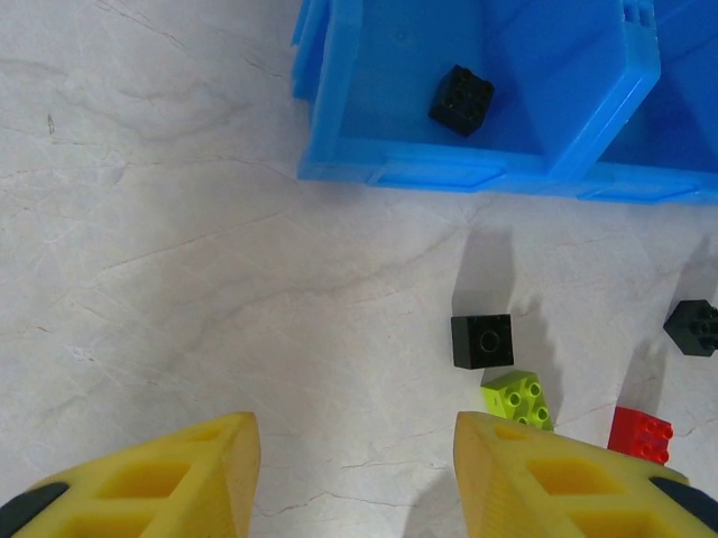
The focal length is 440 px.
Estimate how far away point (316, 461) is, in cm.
25.3
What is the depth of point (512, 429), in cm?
8.0
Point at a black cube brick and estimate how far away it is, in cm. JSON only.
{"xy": [479, 336], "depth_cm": 26.7}
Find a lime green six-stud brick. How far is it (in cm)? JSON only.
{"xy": [514, 395], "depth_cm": 27.4}
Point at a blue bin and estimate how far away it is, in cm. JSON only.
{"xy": [572, 66], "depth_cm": 23.8}
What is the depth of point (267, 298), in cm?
25.5
